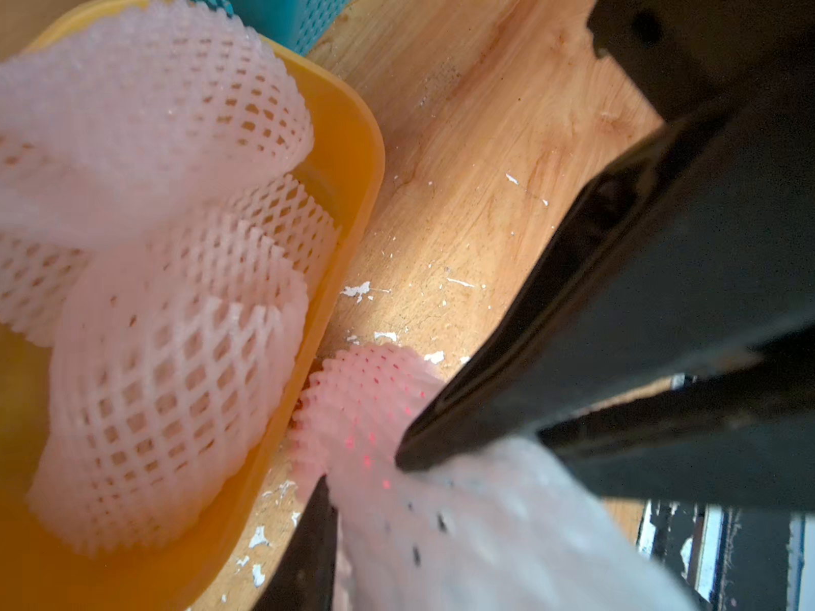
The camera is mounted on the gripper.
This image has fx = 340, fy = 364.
- In the tool frame, what's the up-or-down component of the offset to the teal basket at [295, 22] from the tool axis? Use a full sentence.
- For the arm to point straight at the teal basket at [295, 22], its up/down shift in the gripper's own frame is 5.2 inches up.
- Does the teal basket at [295, 22] lie on the left-hand or right-hand side of the gripper? Use a full sentence.
- To grasp the teal basket at [295, 22], the jaws have to slide left.
- how much further forward from the gripper tips to the teal basket at [295, 22]
Use a full sentence.
- To be level with the teal basket at [295, 22], the gripper must still advance 7.2 inches.
